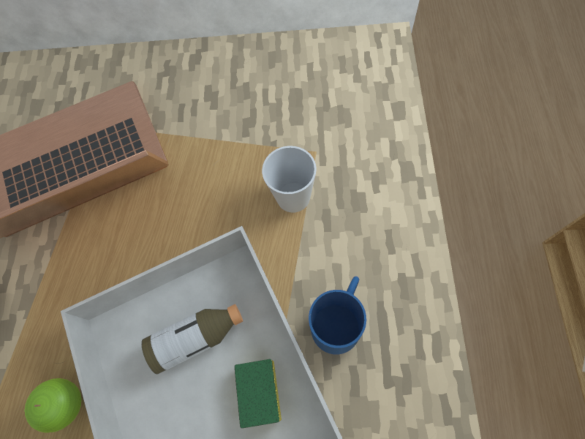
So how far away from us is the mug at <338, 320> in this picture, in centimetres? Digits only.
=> 68.6
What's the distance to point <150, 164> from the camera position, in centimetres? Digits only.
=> 70.1
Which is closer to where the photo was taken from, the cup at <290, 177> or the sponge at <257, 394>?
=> sponge
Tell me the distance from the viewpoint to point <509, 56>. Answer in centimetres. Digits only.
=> 188.9
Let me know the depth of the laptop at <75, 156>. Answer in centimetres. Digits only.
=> 82.5
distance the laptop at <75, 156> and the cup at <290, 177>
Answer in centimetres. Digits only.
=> 41.9
